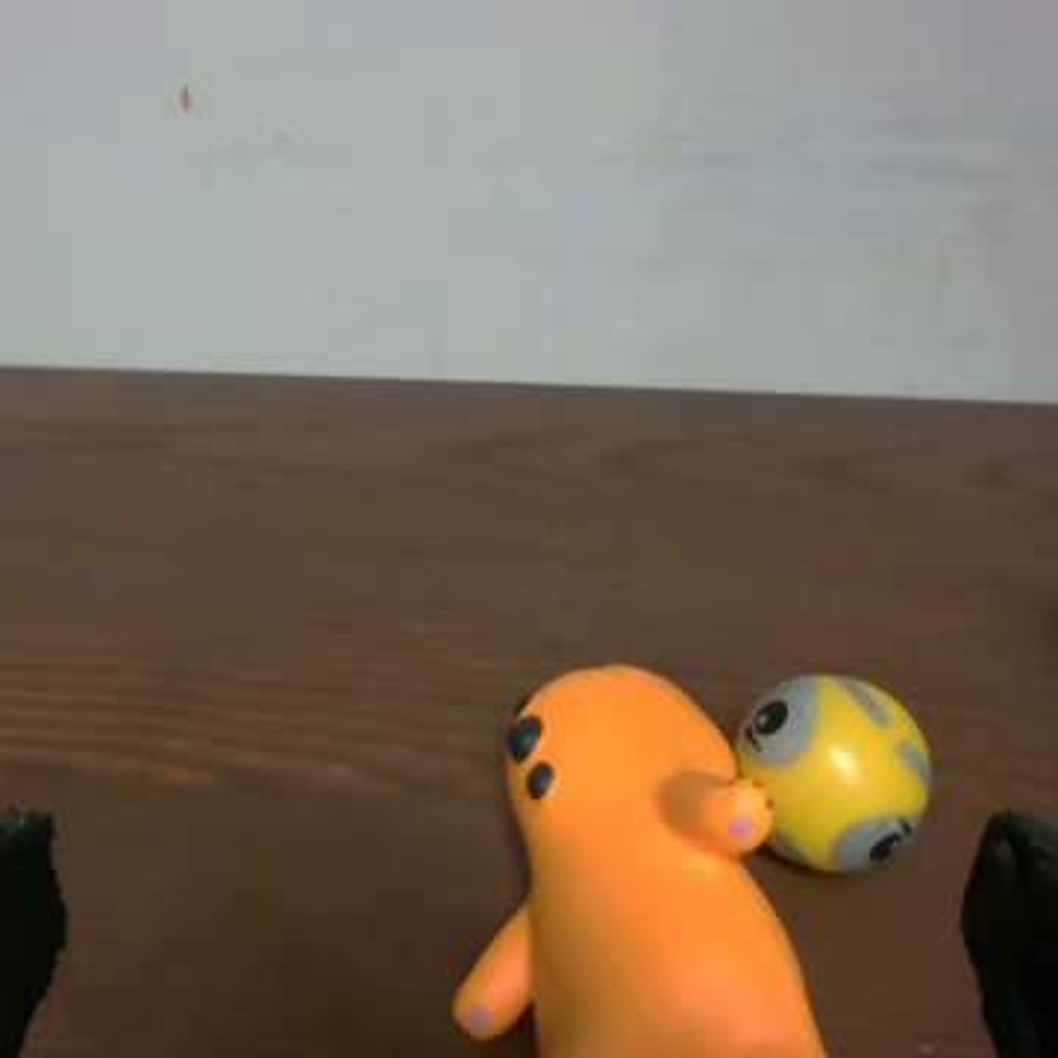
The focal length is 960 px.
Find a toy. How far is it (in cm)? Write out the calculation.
Location: (830, 739)
Edge pixels: (799, 679), (876, 863)
Size in pixels = sqrt((876 - 799)^2 + (863 - 679)^2) = 199 px
True size ≈ 5.8 cm
Depth = focal length * true size / size in pixels = 960 * 5.8 / 199 = 28.0 cm
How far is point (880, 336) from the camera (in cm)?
59.2
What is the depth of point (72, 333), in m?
0.605
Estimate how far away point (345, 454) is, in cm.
52.2
